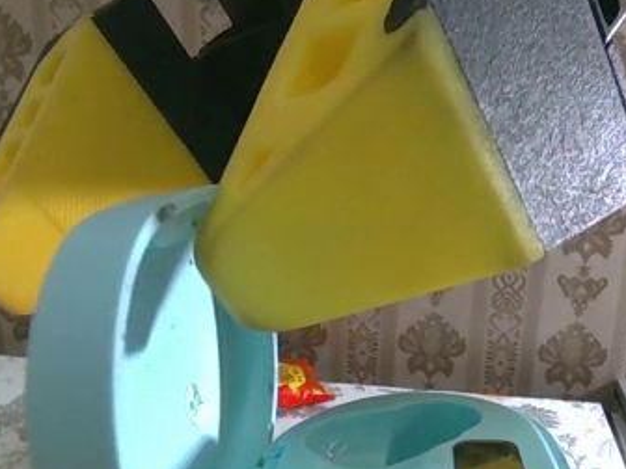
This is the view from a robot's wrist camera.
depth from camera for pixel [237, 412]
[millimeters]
101 millimeters
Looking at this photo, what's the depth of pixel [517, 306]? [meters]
0.691 meters
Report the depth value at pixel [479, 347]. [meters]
0.708 meters
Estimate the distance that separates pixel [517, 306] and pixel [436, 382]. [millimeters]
115 millimeters
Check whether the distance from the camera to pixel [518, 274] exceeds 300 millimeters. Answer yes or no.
yes
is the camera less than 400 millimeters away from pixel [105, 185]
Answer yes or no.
yes
